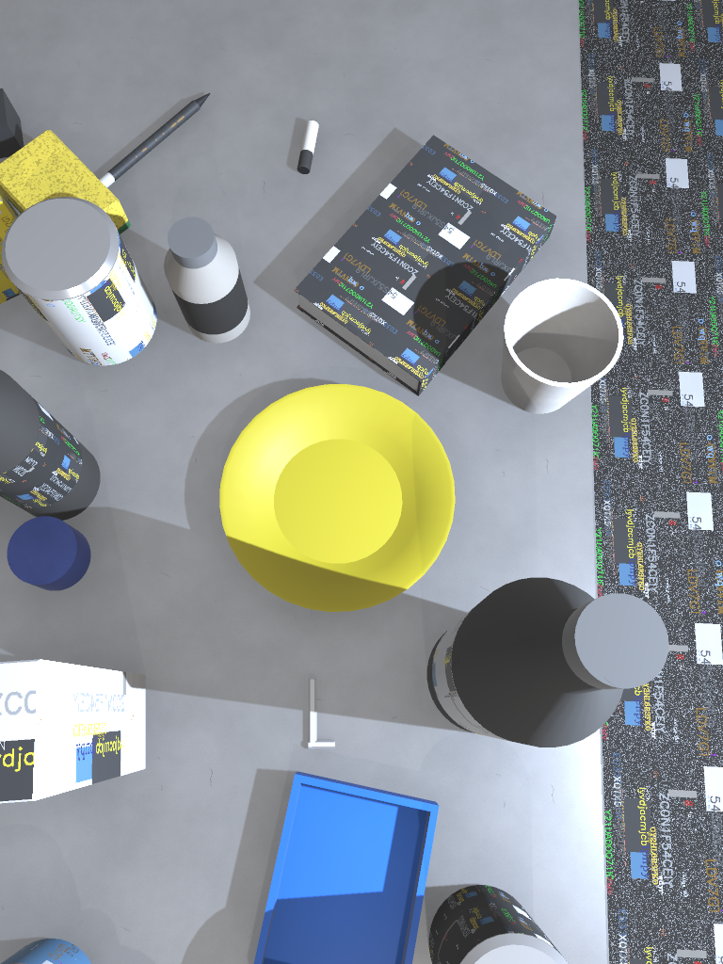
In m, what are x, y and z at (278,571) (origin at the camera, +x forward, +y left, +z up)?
(0.552, 0.057, -0.061)

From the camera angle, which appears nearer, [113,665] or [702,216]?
[113,665]

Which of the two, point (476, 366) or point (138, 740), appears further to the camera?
point (476, 366)

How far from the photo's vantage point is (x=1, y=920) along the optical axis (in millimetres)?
509

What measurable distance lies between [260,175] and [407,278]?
0.16 meters

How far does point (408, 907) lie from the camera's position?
509 mm

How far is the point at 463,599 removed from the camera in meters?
0.56

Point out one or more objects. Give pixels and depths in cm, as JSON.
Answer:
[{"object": "book", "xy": [425, 264], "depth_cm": 60.1}, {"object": "battery", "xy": [308, 147], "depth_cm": 64.9}]

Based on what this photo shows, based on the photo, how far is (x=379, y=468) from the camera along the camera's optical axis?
1.916 ft

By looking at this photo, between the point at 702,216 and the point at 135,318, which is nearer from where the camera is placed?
the point at 135,318

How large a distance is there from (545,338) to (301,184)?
23.3 centimetres

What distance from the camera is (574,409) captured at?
60.1cm

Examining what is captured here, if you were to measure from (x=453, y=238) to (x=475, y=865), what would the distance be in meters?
0.44

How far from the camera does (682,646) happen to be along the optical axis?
1.16m

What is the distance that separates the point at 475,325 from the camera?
615mm

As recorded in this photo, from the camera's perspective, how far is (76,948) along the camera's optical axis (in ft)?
1.63

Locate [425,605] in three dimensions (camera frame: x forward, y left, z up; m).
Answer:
(0.562, -0.044, -0.086)

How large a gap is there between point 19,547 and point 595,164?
1.20m
